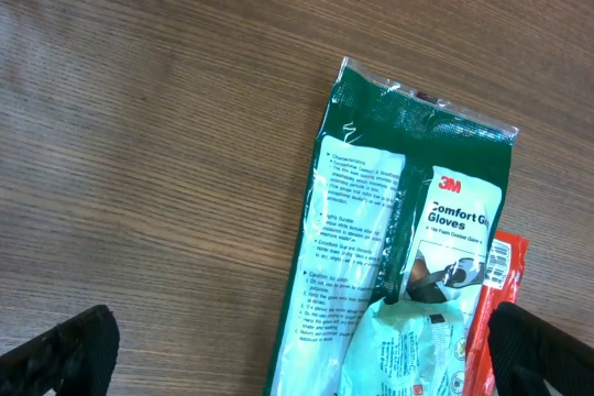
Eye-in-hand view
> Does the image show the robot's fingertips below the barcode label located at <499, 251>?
Yes.
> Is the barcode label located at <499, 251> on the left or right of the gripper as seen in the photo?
Right.
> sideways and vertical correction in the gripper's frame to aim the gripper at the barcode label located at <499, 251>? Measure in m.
Right by 0.131 metres, down by 0.064 metres.
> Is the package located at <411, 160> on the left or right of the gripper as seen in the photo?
Right.
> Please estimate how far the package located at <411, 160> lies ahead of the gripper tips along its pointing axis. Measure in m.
0.131 metres.
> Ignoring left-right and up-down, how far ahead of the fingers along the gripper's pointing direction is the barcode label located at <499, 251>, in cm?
12.8 centimetres.
